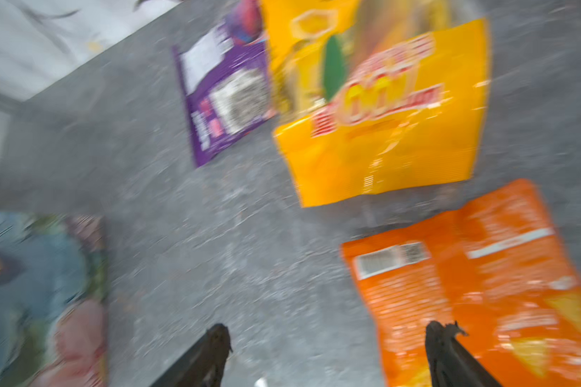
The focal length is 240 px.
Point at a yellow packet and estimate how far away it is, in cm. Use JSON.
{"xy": [380, 63], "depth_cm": 13.5}
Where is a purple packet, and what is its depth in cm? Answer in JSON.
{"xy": [222, 69], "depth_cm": 25.0}
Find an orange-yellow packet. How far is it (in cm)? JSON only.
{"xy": [477, 267], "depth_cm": 13.7}
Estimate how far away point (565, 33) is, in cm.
17.2
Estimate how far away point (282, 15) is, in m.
0.173
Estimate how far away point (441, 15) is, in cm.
14.0
